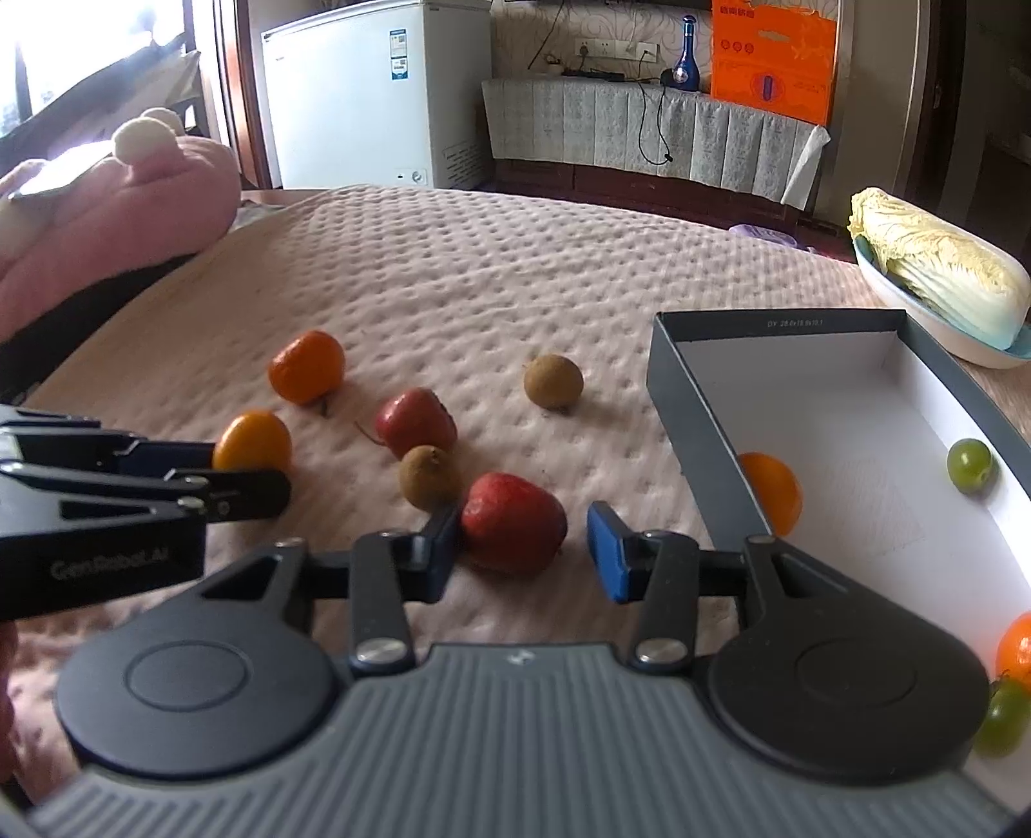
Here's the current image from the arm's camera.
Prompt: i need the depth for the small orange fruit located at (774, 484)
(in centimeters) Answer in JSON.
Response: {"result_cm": 14.6}

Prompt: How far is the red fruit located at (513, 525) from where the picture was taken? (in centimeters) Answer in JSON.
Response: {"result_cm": 13.0}

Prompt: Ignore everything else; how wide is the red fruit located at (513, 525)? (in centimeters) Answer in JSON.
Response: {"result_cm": 3.2}

